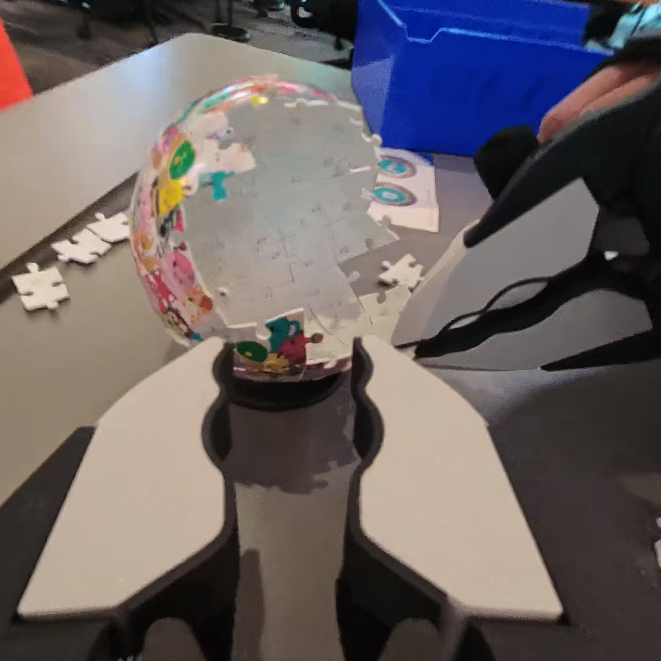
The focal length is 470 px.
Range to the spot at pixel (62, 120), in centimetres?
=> 42.5 centimetres.
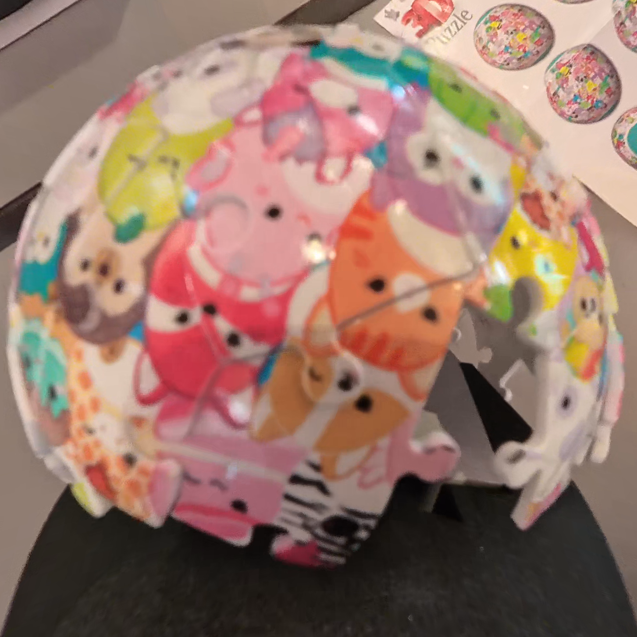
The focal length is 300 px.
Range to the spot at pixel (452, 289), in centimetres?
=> 3.1 centimetres.
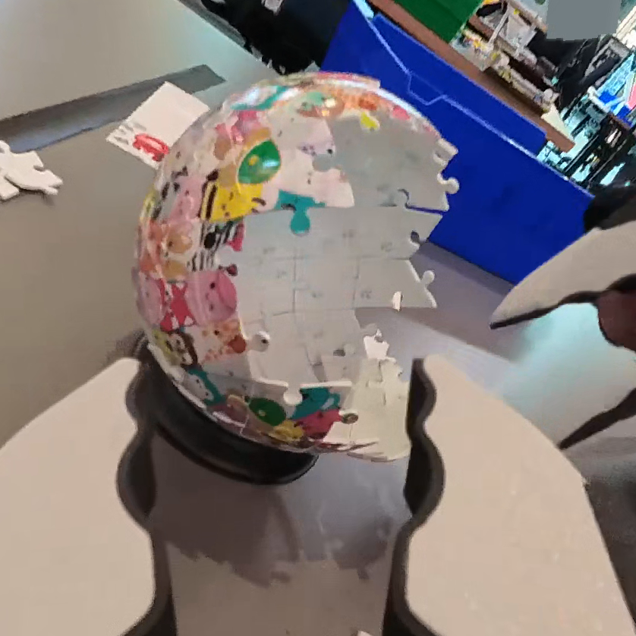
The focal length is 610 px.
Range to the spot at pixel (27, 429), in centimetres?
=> 9.7 centimetres.
